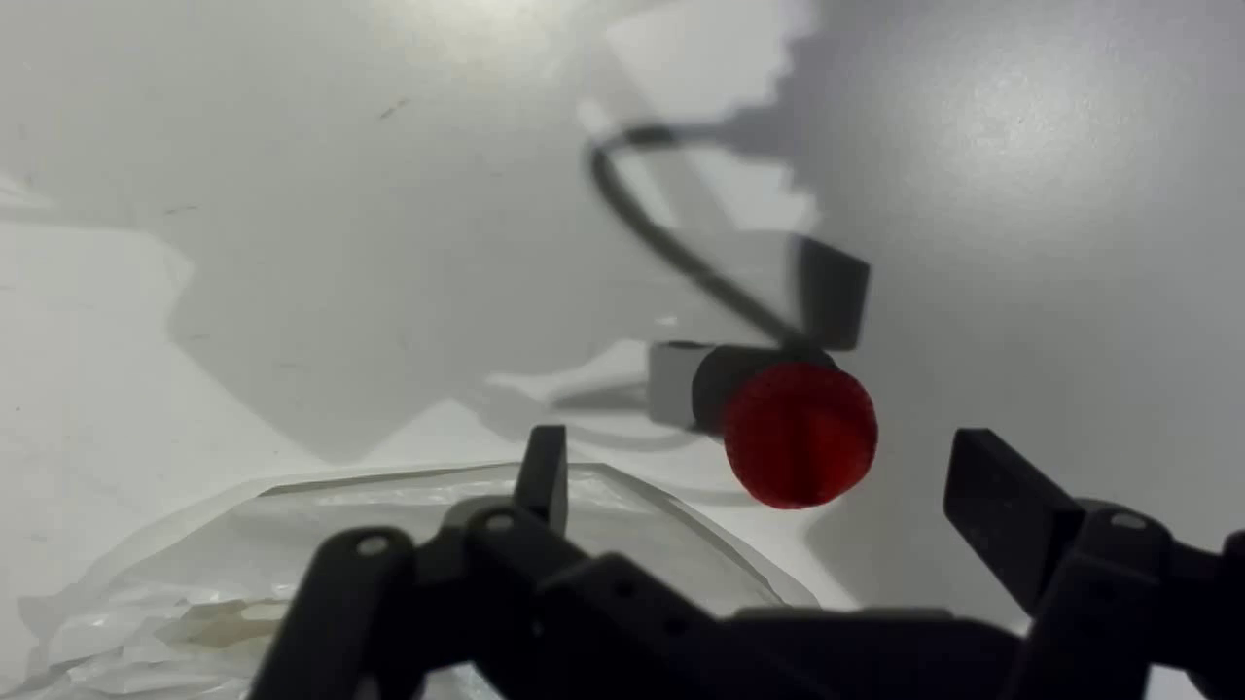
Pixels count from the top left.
Q1. Determine whether the red ball is narrower than 8 centimeters.
A1. Yes

Q2. If I'm looking through this camera, how far away is the red ball, in cm?
A2. 20.2

